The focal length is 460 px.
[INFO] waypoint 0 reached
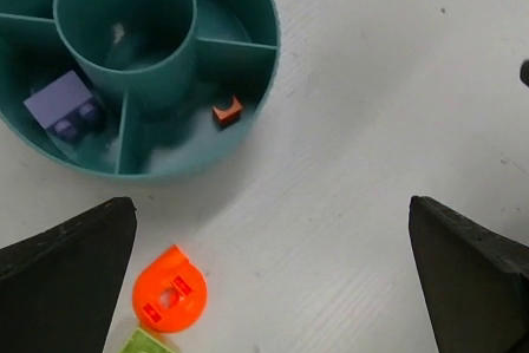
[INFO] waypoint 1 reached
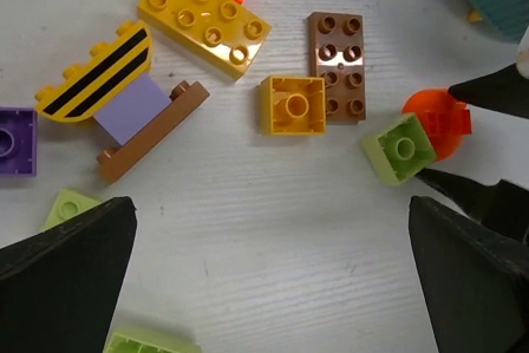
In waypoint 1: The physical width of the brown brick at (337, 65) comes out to 3.3 centimetres.
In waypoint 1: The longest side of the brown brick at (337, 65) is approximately 6.5 centimetres.
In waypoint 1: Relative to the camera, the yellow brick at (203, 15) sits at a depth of 23.8 centimetres.
